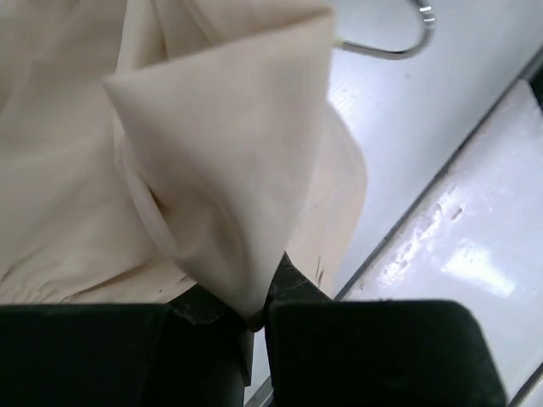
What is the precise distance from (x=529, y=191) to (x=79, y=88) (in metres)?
0.551

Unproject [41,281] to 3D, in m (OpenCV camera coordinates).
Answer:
(-0.171, 0.054, 0.242)

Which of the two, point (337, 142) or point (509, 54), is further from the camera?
point (509, 54)

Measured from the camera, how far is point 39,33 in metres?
0.233

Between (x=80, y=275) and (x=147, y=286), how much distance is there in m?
0.049

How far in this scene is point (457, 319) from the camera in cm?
3.2

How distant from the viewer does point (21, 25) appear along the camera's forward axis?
8.91 inches

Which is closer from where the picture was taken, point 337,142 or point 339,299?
point 337,142

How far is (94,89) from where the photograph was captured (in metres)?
0.252

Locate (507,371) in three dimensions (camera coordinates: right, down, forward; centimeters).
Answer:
(40.5, 28.3, 56.8)

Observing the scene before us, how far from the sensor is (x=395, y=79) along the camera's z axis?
34.3 centimetres

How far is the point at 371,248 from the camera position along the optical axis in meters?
0.392

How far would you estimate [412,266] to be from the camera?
1.376 feet

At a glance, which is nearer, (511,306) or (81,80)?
(81,80)

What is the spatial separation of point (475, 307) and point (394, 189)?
25.6cm

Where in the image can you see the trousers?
(229,161)

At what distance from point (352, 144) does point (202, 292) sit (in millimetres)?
287

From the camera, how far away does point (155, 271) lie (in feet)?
0.843

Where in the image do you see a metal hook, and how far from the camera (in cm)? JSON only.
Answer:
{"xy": [394, 54], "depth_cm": 33.5}
